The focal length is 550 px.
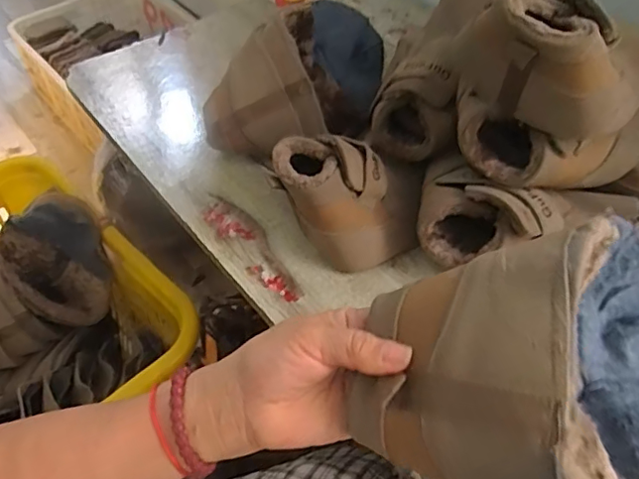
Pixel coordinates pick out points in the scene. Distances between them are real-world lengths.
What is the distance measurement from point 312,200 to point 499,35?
0.219m

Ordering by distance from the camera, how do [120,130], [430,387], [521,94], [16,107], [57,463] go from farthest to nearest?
[16,107], [120,130], [521,94], [57,463], [430,387]

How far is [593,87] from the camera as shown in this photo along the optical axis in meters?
0.480

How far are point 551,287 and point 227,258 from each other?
1.289ft

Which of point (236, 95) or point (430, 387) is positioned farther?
point (236, 95)

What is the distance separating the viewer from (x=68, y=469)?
1.051 ft

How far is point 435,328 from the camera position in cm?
29.9

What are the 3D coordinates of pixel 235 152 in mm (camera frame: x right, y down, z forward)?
(-109, -112, 703)

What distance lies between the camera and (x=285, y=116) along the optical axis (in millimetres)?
660

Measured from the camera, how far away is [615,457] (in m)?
0.359

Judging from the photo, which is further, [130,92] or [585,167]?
[130,92]

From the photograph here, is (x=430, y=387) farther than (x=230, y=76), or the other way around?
(x=230, y=76)

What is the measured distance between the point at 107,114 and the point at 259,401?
0.581 m

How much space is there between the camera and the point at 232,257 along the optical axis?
61.0 centimetres

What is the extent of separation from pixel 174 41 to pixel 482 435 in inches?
31.91

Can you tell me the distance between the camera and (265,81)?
658mm

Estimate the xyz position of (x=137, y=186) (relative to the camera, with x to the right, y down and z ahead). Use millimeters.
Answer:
(-375, -108, 1112)

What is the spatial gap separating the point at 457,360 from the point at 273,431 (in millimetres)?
116

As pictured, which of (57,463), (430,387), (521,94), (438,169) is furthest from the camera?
(438,169)

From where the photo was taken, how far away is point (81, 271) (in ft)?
2.865

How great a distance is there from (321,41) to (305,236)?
11.05 inches

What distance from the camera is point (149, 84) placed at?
2.679 ft

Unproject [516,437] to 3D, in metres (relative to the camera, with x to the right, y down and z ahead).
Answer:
(0.090, 0.091, 0.261)
